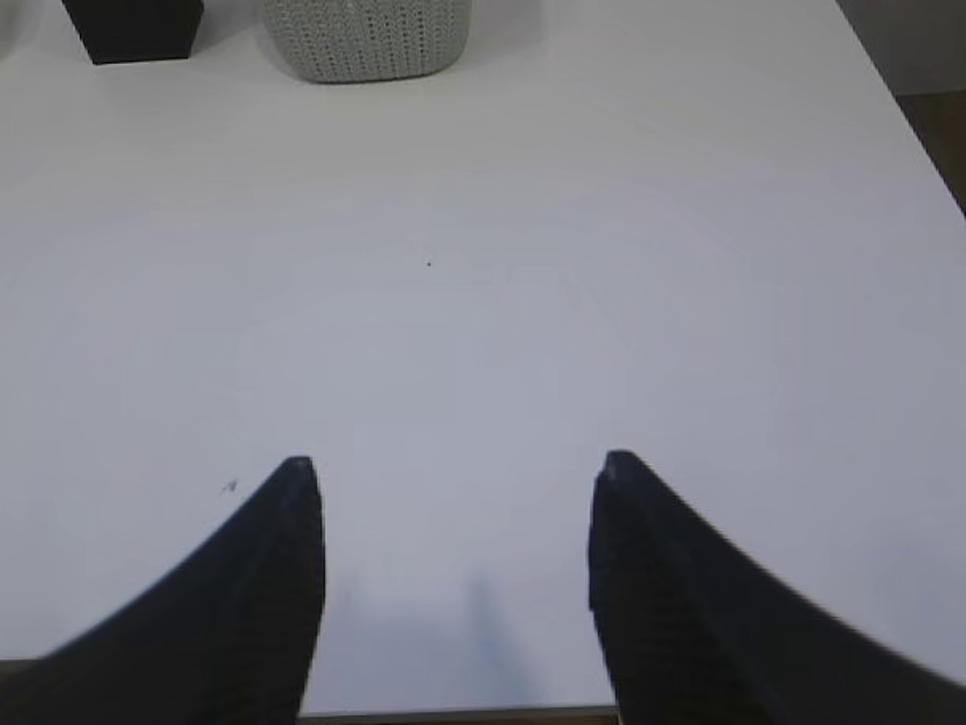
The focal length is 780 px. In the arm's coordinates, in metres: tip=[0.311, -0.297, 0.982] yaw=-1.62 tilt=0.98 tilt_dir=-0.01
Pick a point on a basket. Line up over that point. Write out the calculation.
Basket: at (348, 19)
Where the gripper would land: (481, 671)
Offset right in the picture ≈ -0.070 m
Offset up in the picture ≈ 0.376 m
Picture right, in the arm's axes = (cos(yaw), sin(yaw)) = (cos(-1.62), sin(-1.62)) = (-0.049, -0.999)
Picture up, in the arm's axes = (-sin(yaw), cos(yaw)) = (0.999, -0.049)
Move = offset right · picture right + offset up · picture up = -0.070 · (-0.049, -0.999) + 0.376 · (0.999, -0.049) = (0.379, 0.052) m
New position = tip + move = (0.311, -0.297) + (0.379, 0.052) = (0.690, -0.245) m
Length of the move = √(0.379² + 0.052²) = 0.383 m
Lined up to begin with (within 0.02 m)? 0.383 ≥ 0.02, so no
